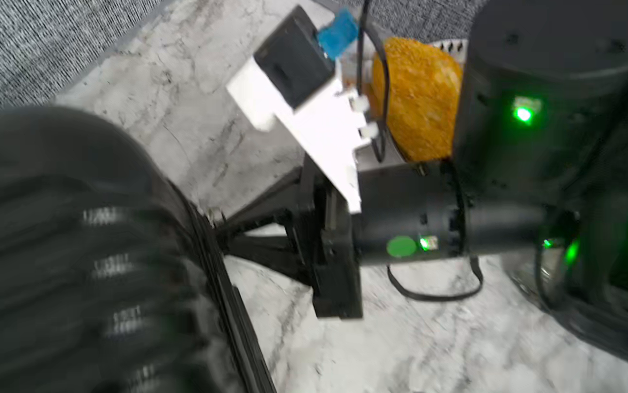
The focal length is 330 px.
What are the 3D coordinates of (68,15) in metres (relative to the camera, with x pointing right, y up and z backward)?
(-0.299, 0.206, -0.371)

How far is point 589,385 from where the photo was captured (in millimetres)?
338

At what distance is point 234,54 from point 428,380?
1.310 ft

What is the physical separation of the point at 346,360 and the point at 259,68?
0.841 feet

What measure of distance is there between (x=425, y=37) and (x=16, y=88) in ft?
1.76

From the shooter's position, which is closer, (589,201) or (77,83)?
(589,201)

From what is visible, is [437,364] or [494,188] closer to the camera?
[494,188]

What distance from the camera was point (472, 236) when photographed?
0.584ft

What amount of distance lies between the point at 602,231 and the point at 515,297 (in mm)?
240

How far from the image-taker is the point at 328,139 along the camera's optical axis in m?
0.16

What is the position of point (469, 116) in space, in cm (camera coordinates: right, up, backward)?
(6.1, 2.9, -14.7)

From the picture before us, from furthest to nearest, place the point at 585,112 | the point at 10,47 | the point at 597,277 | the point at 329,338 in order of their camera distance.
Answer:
the point at 10,47 → the point at 329,338 → the point at 597,277 → the point at 585,112

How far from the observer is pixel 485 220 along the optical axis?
0.572 ft

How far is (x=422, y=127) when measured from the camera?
0.33 m

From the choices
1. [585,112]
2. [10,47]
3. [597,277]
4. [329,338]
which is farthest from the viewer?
[10,47]

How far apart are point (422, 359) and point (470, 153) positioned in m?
0.23

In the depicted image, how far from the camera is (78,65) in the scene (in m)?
0.37

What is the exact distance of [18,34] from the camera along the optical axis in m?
0.33

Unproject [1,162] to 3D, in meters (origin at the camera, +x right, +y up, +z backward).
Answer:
(-0.114, 0.012, -0.104)

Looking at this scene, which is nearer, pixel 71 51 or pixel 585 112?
pixel 585 112

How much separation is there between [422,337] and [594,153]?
0.764 feet

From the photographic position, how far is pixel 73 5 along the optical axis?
1.212 ft

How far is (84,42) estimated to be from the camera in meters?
0.38
